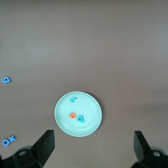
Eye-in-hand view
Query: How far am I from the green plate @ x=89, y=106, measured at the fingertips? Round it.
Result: 0.42 m.
